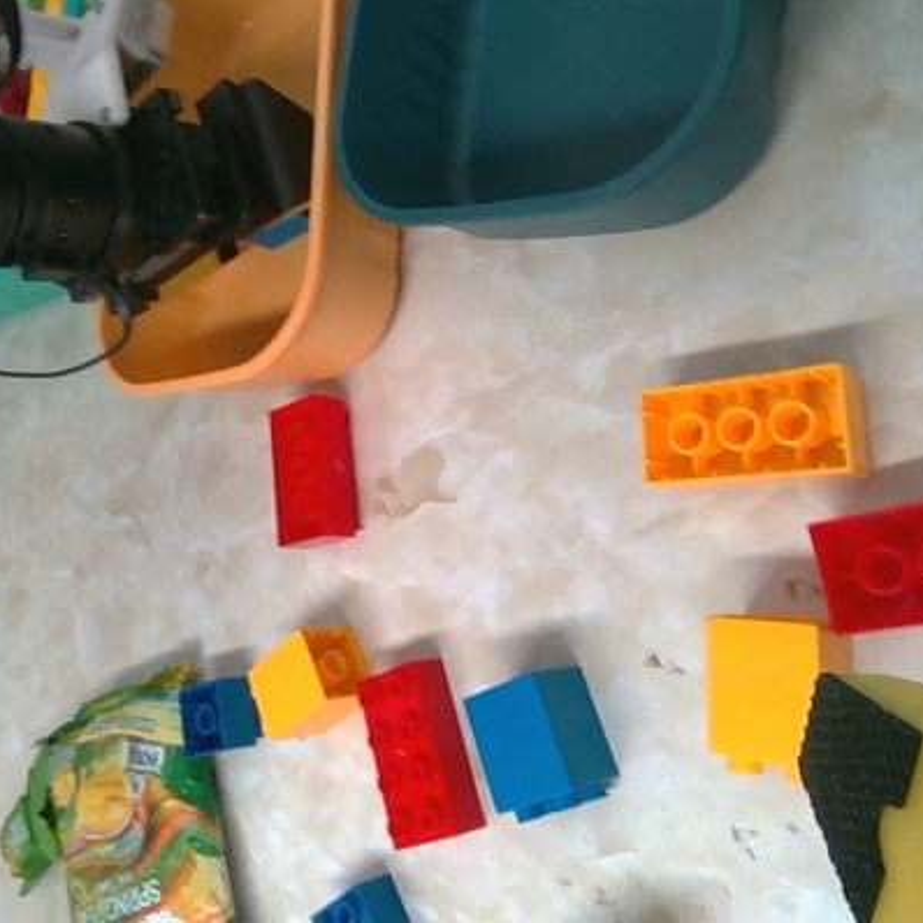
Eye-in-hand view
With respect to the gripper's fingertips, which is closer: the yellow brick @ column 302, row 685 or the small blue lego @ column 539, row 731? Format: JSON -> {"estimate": "small blue lego"}
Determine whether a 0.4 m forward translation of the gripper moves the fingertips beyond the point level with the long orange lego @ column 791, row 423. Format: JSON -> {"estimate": true}
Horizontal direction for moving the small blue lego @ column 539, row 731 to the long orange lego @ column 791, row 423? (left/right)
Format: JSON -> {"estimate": "right"}
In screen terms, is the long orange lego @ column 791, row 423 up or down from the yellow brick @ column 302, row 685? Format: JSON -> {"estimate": "up"}
